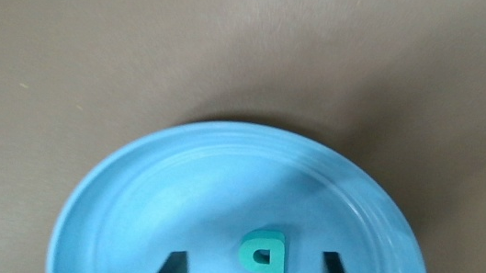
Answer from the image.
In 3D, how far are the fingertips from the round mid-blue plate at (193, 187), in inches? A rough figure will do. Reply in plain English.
2 in.
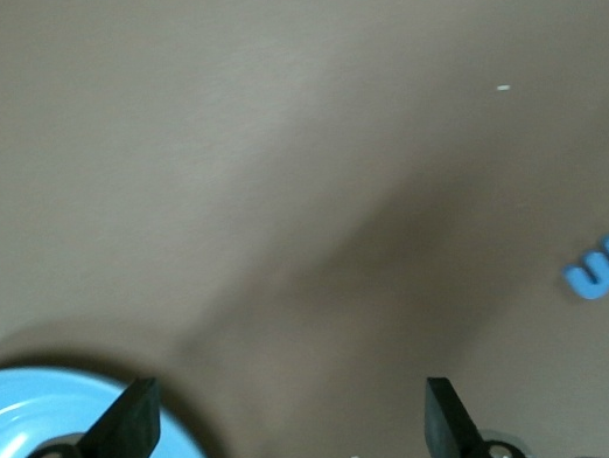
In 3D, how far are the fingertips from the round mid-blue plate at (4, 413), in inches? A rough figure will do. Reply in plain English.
8 in.
